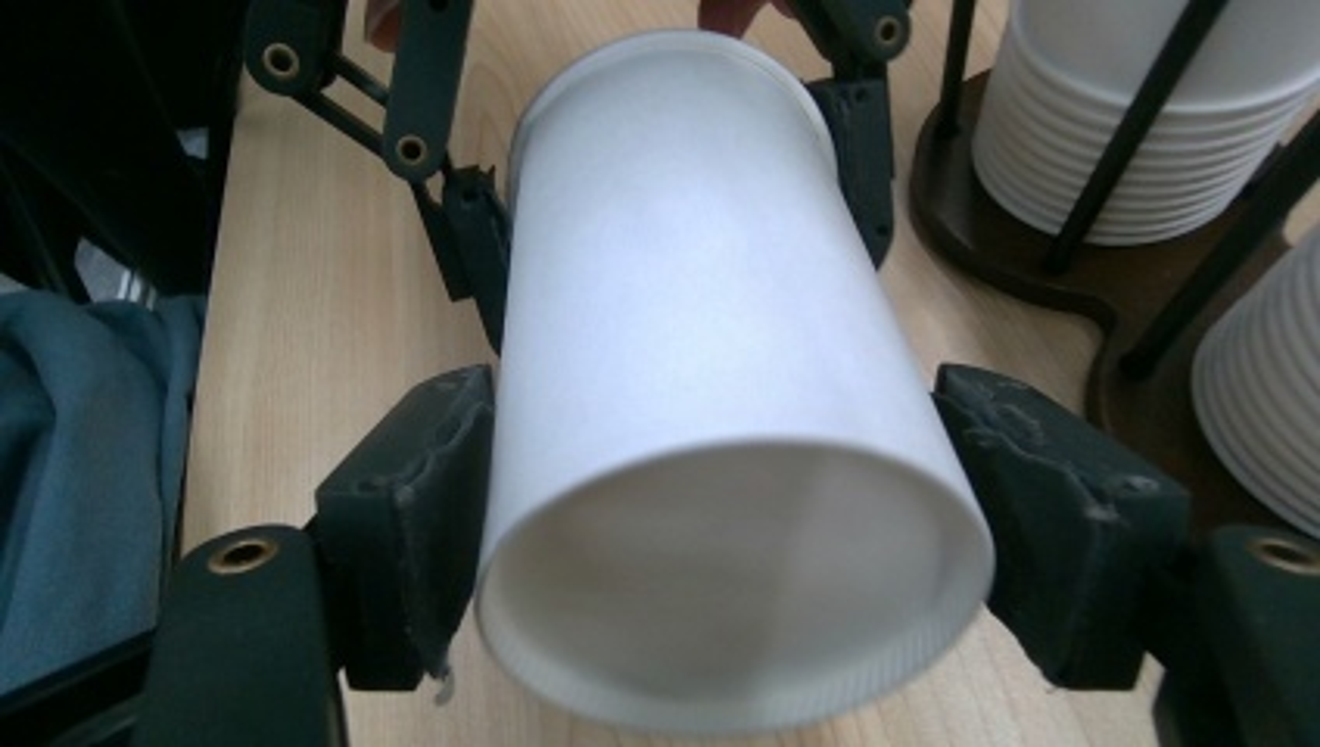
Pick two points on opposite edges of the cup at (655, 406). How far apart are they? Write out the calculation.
Physical span ≈ 4.8 cm
Endpoints: (490, 474), (891, 311)
Span in the image = √((891 - 490)² + (474 - 311)²) = 433 px
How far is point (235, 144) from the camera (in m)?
0.32
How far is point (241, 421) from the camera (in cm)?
24.0
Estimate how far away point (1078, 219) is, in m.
0.18
